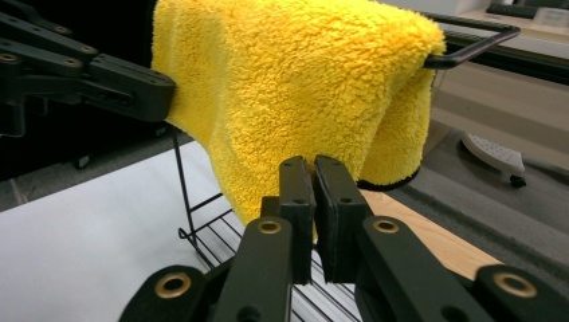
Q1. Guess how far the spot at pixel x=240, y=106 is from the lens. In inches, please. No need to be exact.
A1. 6

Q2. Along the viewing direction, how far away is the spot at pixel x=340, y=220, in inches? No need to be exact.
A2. 3

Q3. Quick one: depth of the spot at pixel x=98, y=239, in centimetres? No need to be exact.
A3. 35

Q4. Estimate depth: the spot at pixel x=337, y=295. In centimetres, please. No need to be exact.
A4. 31

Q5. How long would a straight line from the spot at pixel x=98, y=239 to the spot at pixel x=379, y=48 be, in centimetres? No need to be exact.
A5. 38

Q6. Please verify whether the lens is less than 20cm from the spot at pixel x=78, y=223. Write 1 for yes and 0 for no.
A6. 0

